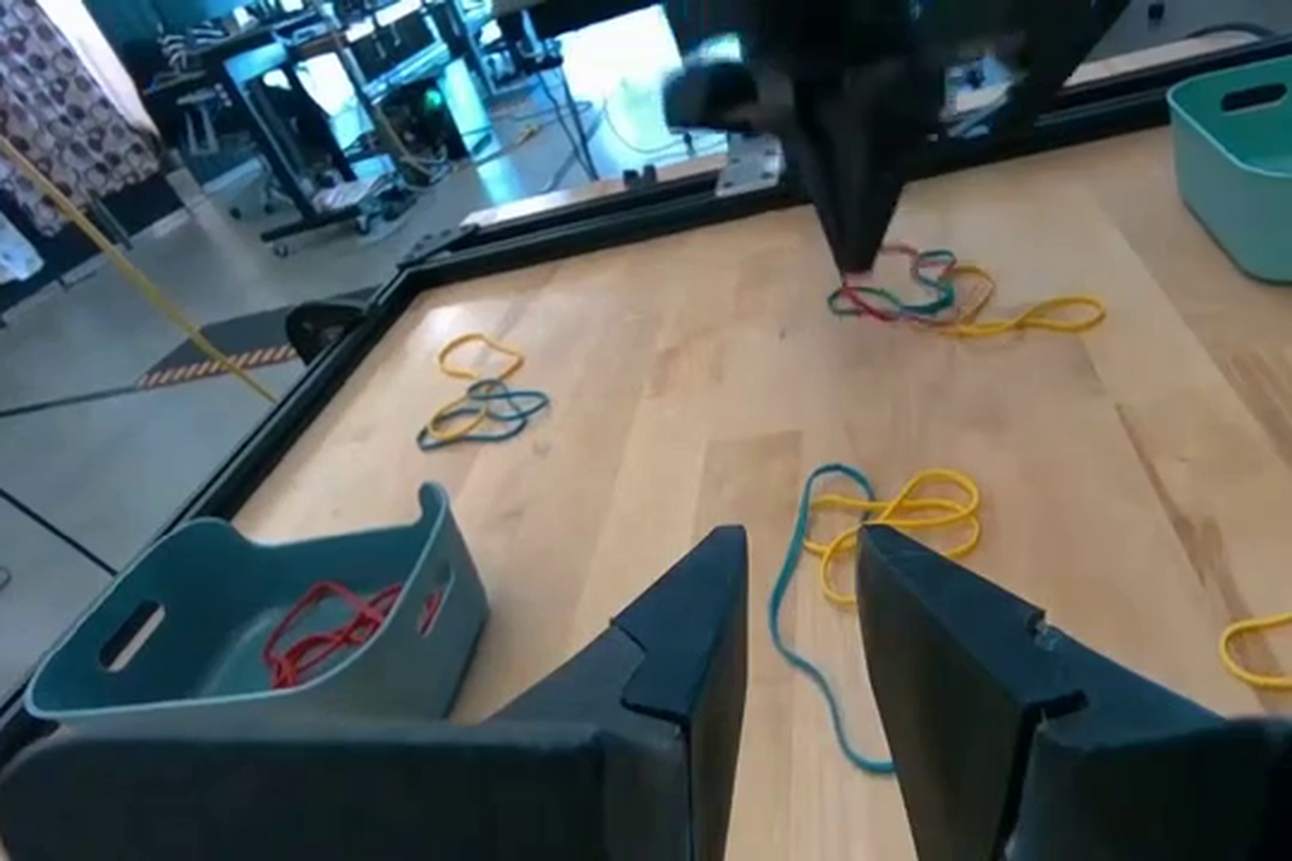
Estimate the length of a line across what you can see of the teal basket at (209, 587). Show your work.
True size ≈ 16.1 cm
Edge pixels: (95, 606), (485, 600)
Apparent size = √((485 - 95)² + (606 - 600)²) = 390 px
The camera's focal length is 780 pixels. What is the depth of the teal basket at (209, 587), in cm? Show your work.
Depth = focal length · true size / apparent size = 780 · 16.1 / 390 = 32.2 cm
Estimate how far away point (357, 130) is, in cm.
451.6
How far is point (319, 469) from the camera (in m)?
0.482
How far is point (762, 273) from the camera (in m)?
0.532
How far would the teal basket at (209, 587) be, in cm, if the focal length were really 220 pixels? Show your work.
Depth = focal length · true size / apparent size = 220 · 16.1 / 390 = 9.1 cm
